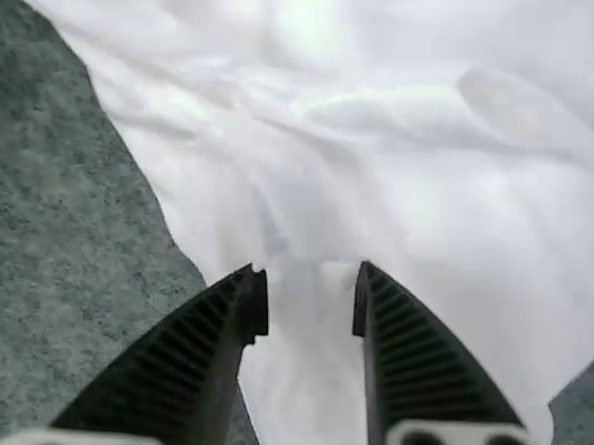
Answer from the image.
Measured from the camera, the surface at (274, 117) is twelve centimetres away.
The estimated distance from the surface at (36, 443) to the surface at (460, 388) is seven centimetres.
The surface at (270, 222) lies at roughly fourteen centimetres from the camera.
For the surface at (149, 419) versus the surface at (233, 163), the deeper object is the surface at (233, 163).
